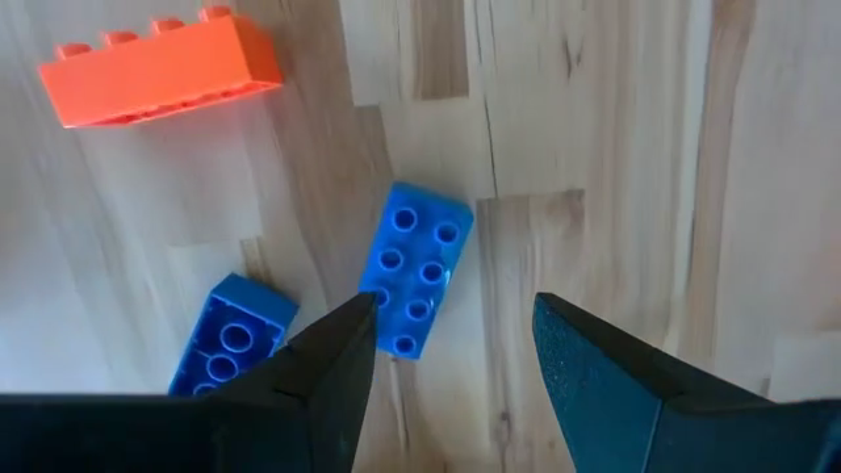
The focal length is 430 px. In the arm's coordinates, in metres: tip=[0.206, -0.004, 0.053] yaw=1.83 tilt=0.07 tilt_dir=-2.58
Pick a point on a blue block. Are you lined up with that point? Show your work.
Blue block: pixel (414, 268)
Where the gripper would land: (454, 254)
Error right in the image ≈ -0.015 m
Error up in the image ≈ -0.005 m
Image right, in the arm's axes = (cos(yaw), sin(yaw)) = (cos(1.83), sin(1.83)) = (-0.256, 0.967)
Image up, in the arm's axes = (-sin(yaw), cos(yaw)) = (-0.967, -0.256)
Move = error right × image right + error up × image up = -0.015 × (-0.256, 0.967) + (-0.005) × (-0.967, -0.256) = (0.009, -0.013) m
Target = tip + move = (0.206, -0.004) + (0.009, -0.013) = (0.215, -0.017) m
Length of the move = √(0.009² + (-0.013)²) = 0.016 m
Lined up (within 0.02 m)? 0.016 < 0.02, so yes
